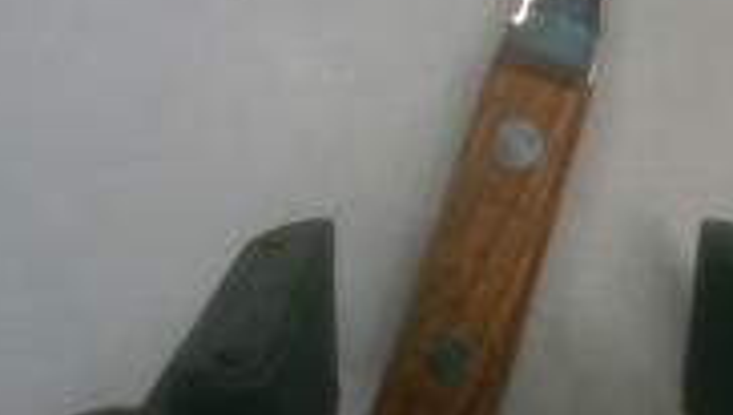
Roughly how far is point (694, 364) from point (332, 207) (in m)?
0.050

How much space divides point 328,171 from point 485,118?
2.4 centimetres

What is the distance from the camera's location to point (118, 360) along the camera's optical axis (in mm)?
120

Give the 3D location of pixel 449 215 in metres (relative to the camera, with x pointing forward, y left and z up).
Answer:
(0.107, -0.010, -0.001)

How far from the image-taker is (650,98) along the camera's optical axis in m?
0.114

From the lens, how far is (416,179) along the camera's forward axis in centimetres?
11.8

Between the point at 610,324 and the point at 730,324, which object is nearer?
the point at 730,324

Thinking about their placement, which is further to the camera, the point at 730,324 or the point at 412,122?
the point at 412,122

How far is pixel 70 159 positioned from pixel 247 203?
0.026m

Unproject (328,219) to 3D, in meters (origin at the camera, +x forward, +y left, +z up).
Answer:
(0.107, 0.004, -0.001)

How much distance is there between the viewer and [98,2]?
12.7cm

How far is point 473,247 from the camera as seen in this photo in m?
0.105

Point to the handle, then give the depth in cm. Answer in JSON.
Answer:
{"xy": [449, 364], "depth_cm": 10.2}

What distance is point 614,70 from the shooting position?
0.379 ft

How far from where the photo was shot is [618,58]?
0.116m

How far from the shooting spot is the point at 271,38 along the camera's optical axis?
12.3 cm

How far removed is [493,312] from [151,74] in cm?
5.9
